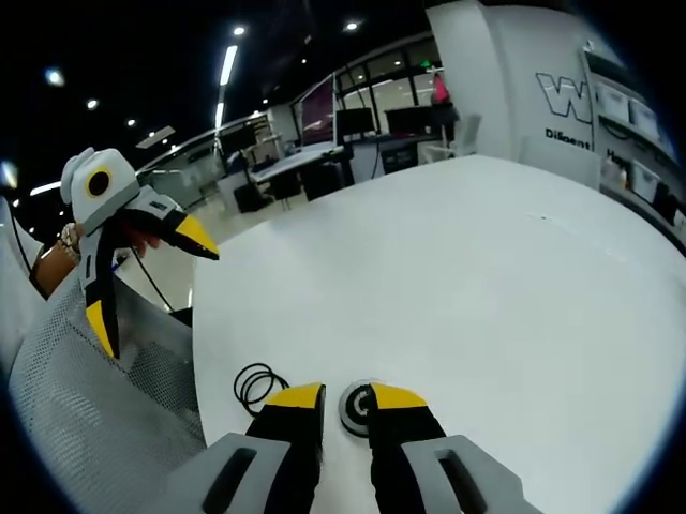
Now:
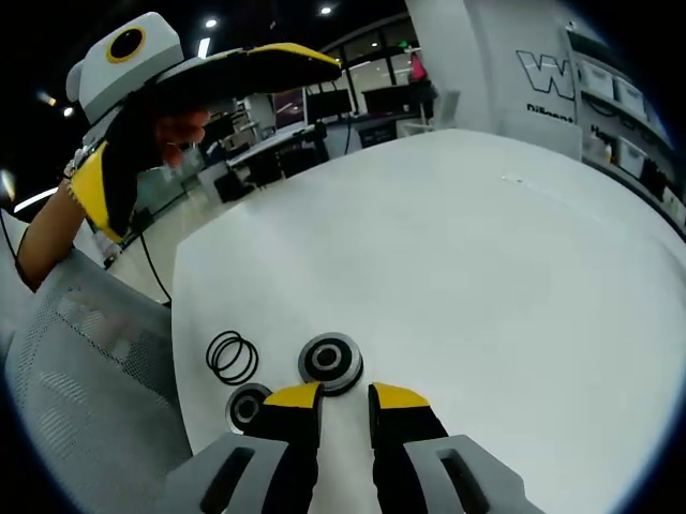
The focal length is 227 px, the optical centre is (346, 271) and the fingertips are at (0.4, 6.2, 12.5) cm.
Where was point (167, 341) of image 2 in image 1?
[187, 360]
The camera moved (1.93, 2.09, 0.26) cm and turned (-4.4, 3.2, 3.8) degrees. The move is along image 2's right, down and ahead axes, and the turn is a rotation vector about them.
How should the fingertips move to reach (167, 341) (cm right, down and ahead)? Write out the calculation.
Match in image 1: (187, 360)
Lens distortion: too large to triangulate
Estimated depth: about 21.5 cm
Right of the camera: about -23.0 cm
Down from the camera: about 8.9 cm
Offset = (right, down, depth) - fingertips = (-23.0, 8.9, 21.5) - (0.4, 6.2, 12.5) = (-23.4, 2.7, 9.0) cm
Between the fingers? no
